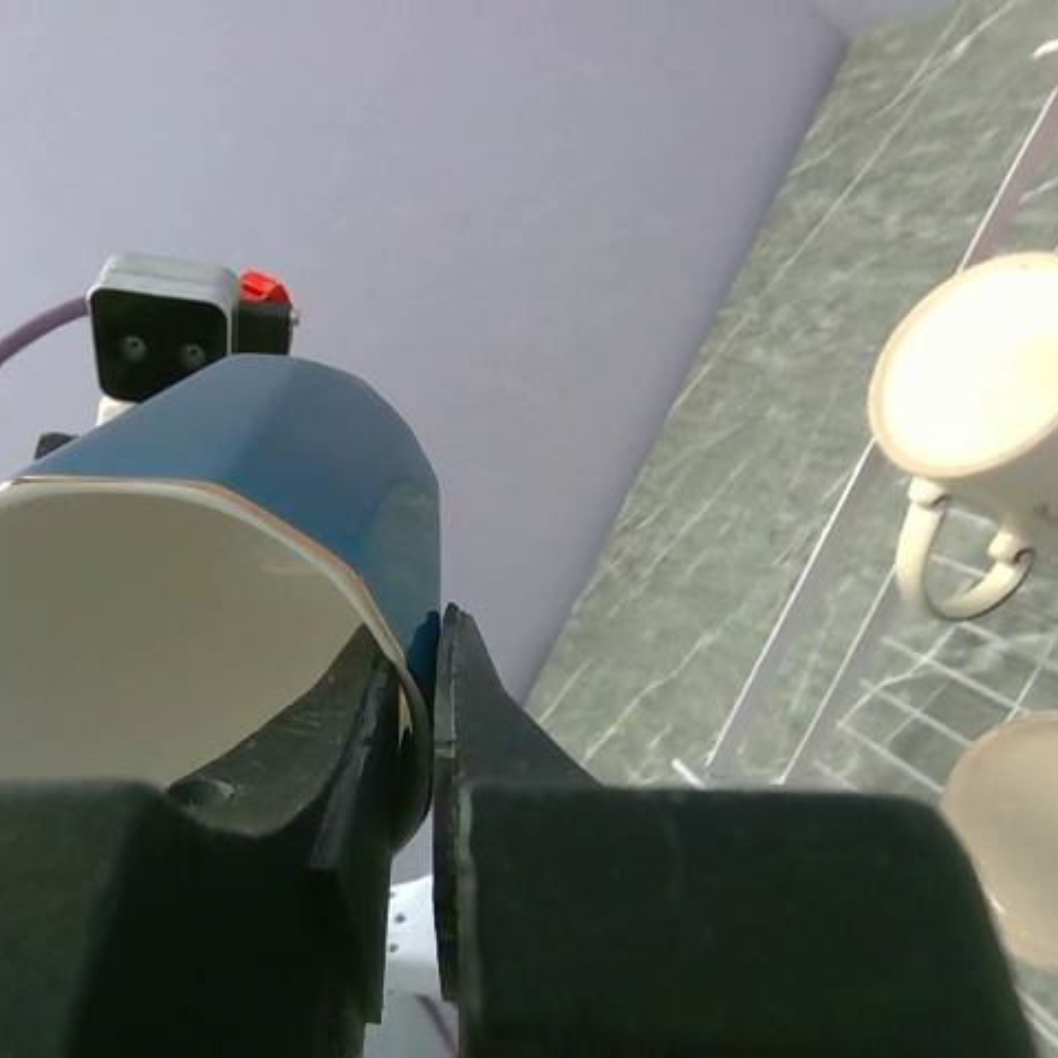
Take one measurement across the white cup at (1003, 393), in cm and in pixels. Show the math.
True size ≈ 15.7 cm
Opposite edges: (1003, 256), (1003, 600)
Size in the image = 600 - 256 = 344 px
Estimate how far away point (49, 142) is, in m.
0.623
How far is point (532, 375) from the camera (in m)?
0.782
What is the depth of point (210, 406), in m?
0.148
